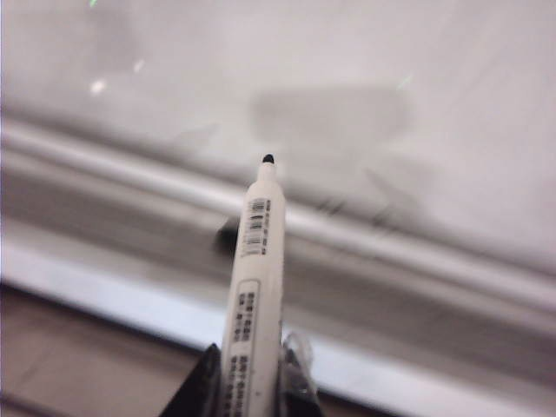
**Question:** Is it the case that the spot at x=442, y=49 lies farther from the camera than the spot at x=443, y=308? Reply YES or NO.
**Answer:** NO

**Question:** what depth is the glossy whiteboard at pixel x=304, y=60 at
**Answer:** about 7.7 inches

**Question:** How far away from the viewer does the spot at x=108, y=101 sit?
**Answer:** about 9.7 inches

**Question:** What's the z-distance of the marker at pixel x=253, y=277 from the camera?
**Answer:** about 4.2 inches

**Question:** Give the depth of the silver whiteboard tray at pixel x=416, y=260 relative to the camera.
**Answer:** about 10.5 inches

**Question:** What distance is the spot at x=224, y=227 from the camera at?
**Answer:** about 10.6 inches

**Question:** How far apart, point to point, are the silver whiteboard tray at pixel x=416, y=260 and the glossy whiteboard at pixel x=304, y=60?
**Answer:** about 6.0 inches

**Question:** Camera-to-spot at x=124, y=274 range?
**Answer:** about 9.4 inches

